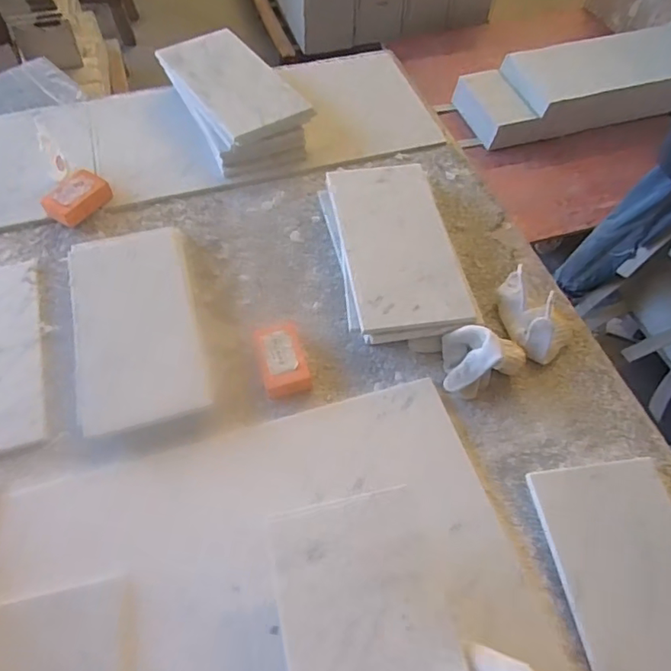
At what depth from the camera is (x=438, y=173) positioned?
96.0 centimetres

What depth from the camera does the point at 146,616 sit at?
0.540 m

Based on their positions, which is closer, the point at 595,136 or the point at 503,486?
the point at 503,486

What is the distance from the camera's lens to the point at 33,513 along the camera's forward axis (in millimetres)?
588

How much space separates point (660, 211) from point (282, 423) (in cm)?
115.0

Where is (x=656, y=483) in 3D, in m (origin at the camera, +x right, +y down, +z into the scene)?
(0.375, 0.174, 0.645)

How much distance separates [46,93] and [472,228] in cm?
106.9

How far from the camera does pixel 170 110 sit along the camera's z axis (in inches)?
39.30

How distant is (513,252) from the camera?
0.868m

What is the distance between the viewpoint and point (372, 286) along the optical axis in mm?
743

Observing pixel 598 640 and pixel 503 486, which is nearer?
pixel 598 640

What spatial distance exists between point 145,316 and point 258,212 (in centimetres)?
27.4

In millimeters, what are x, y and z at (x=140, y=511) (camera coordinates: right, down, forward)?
(-212, 192, 584)

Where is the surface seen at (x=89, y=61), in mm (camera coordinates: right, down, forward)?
(-890, -989, 1979)

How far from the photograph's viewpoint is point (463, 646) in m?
0.487

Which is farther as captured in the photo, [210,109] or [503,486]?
[210,109]

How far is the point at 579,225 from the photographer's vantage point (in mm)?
1795

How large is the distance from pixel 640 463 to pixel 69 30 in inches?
83.14

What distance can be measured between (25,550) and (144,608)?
0.149 meters

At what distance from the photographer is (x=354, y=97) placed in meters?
1.038

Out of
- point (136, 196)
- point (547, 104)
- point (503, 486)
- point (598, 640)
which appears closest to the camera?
point (598, 640)

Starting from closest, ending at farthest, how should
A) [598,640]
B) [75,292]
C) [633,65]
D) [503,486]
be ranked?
[598,640], [503,486], [75,292], [633,65]

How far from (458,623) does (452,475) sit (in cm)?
15.6
